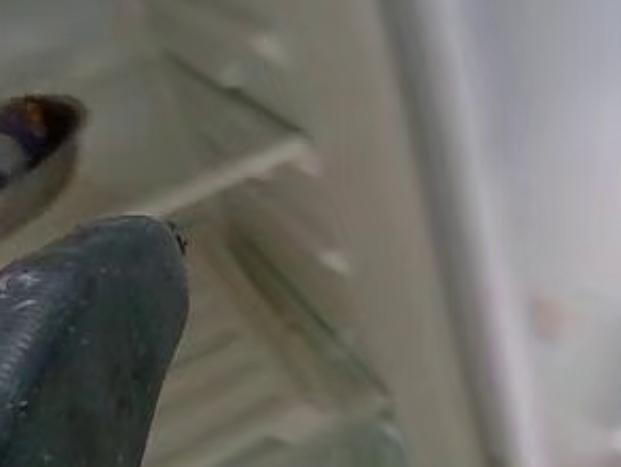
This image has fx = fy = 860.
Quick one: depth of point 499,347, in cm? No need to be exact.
28
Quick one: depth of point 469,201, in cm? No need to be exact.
25
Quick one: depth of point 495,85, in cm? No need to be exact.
23
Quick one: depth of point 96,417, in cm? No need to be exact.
8
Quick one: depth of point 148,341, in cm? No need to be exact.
9
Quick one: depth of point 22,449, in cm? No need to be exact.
7
